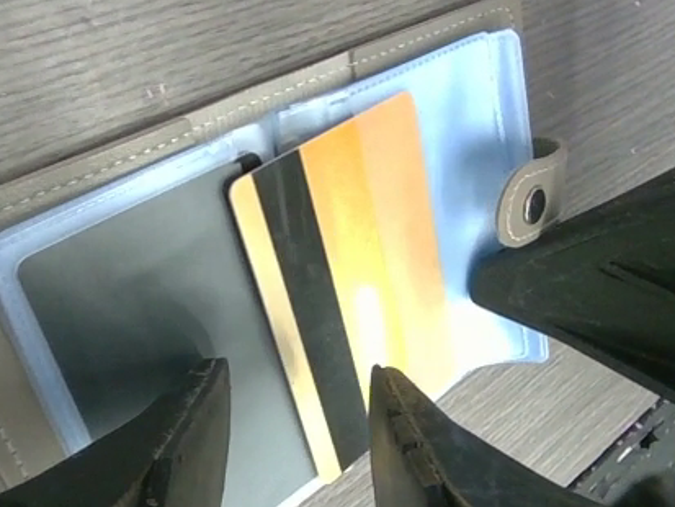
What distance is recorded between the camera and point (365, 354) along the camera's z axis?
0.611 ft

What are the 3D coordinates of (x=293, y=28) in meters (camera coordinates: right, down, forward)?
(-0.010, -0.048, 0.155)

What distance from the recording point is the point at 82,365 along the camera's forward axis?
0.138m

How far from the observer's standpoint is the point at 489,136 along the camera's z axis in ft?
0.660

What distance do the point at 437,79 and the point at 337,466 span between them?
0.106 metres

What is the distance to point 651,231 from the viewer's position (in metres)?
0.170

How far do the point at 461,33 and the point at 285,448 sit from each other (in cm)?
11.6

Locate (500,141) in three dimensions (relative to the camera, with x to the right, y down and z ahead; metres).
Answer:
(0.046, -0.032, 0.205)

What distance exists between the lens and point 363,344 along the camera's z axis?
0.606 feet

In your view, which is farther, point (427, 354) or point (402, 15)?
point (427, 354)

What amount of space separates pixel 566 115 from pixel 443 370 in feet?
0.293

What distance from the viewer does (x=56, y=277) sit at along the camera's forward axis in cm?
13.1

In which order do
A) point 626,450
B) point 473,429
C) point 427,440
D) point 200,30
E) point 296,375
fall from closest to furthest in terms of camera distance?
1. point 427,440
2. point 200,30
3. point 296,375
4. point 473,429
5. point 626,450

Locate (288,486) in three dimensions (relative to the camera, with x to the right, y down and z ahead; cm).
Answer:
(-1.3, 6.1, 18.2)

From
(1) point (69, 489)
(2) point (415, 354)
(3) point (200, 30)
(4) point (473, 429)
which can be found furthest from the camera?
(4) point (473, 429)

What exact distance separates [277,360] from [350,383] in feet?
0.084

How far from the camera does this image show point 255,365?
16.6 centimetres

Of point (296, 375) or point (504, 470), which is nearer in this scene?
point (504, 470)

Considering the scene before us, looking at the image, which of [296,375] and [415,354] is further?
[415,354]

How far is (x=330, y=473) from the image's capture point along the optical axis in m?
0.189

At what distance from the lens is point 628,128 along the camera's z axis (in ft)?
0.829

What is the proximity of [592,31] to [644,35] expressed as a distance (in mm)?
32

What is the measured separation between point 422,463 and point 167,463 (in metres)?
0.033
